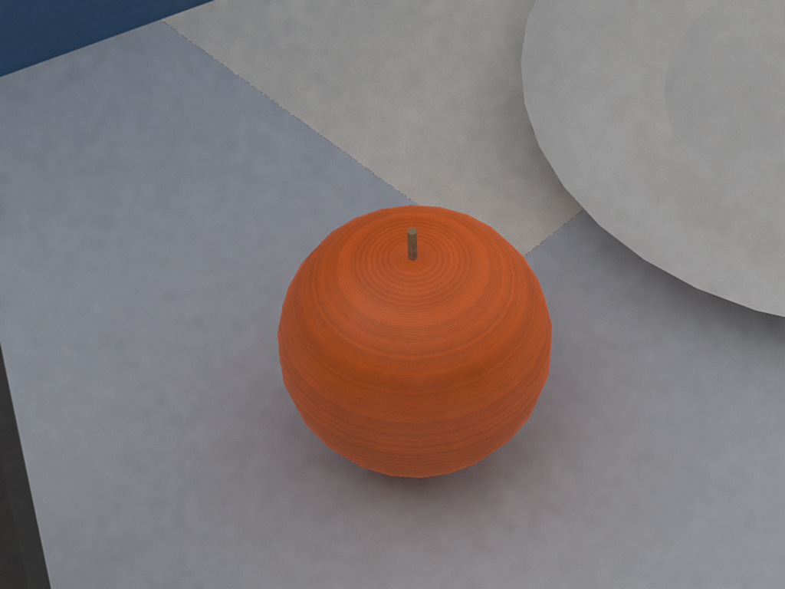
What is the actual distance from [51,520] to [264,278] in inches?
4.05

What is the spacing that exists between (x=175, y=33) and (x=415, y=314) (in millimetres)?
202

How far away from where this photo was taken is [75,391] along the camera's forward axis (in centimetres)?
77.0

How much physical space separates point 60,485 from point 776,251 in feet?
0.709

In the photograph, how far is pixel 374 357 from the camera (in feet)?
2.298

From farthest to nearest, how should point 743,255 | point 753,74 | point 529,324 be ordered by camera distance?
1. point 753,74
2. point 743,255
3. point 529,324

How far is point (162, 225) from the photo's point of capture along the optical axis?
2.661ft

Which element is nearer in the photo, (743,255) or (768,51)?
(743,255)

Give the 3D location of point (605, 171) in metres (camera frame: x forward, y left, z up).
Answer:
(0.803, -0.063, 0.036)

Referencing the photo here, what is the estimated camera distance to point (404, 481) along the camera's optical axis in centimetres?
74.7

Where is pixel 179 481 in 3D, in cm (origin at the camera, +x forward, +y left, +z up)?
(74.9, 5.9, -5.2)

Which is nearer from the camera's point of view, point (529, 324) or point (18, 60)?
point (529, 324)

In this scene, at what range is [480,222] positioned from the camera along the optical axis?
2.399ft

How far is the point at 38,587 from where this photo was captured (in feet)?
1.096

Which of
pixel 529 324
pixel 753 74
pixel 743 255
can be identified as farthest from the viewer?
pixel 753 74

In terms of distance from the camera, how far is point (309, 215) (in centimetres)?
81.2

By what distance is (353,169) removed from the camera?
0.824 meters

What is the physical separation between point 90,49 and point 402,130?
0.348 ft

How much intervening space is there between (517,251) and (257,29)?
17.1cm

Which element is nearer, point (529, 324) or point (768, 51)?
point (529, 324)

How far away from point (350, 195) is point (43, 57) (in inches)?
4.50

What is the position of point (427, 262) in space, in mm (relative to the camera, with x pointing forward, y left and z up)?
(708, -9, 8)

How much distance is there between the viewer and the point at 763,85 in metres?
0.838
